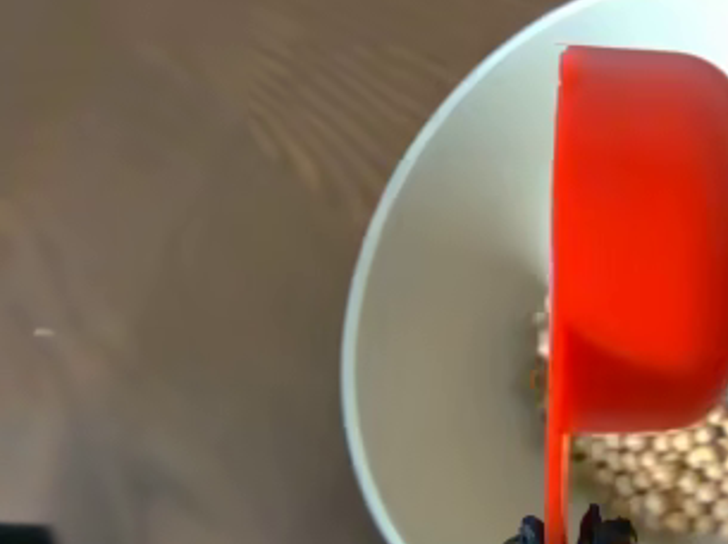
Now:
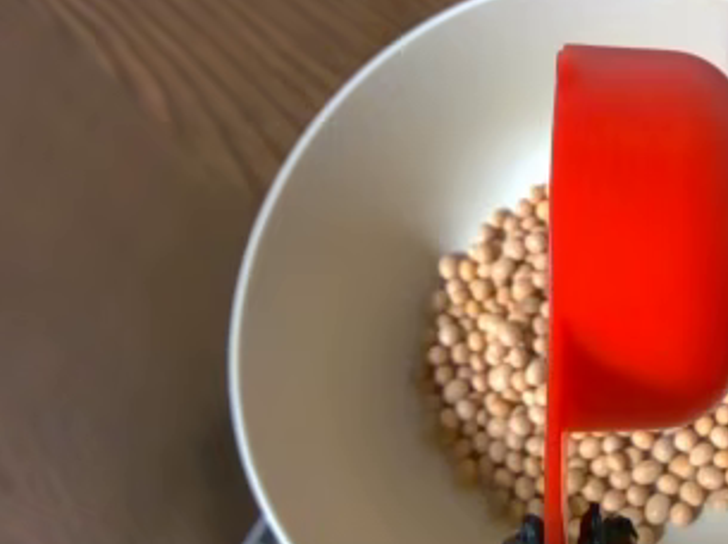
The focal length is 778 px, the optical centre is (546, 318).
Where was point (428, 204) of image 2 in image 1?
[520, 224]
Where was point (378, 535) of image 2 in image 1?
[483, 532]
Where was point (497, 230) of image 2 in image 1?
hidden
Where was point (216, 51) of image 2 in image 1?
[356, 122]
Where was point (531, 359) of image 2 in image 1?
hidden
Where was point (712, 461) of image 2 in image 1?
out of view
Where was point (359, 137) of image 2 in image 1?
[446, 168]
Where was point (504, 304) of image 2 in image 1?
hidden
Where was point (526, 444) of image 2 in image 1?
[625, 443]
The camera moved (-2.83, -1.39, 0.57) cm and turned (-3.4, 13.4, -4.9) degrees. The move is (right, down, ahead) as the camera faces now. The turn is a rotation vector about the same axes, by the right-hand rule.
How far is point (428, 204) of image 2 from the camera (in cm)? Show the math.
Same point in image 1: (520, 224)
Lens distortion: small
Corrected for the turn = (520, 224) rotated by (3.4, -13.4, 4.9) degrees = (343, 162)
Disparity in x = 343 - 428 = -85 px
Pixels from centre = 343 - 546 = -203 px
Depth = (focal length * move right - pixels from centre * move ahead) / disparity = (778 * (-2.83) - (-203) * 0.57) / (-85) = (-2201.74 - (-115.71)) / (-85) = -2086.03 / (-85) = 24.5 cm
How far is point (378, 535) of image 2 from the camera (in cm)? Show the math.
Same point in image 1: (483, 532)
Lens distortion: small
Corrected for the turn = (483, 532) rotated by (3.4, -13.4, 4.9) degrees = (278, 478)
Disparity in x = 278 - 378 = -100 px
Pixels from centre = 278 - 546 = -268 px
Depth = (focal length * move right - pixels from centre * move ahead) / disparity = (778 * (-2.83) - (-268) * 0.57) / (-100) = (-2201.74 - (-152.76)) / (-100) = -2048.98 / (-100) = 20.5 cm
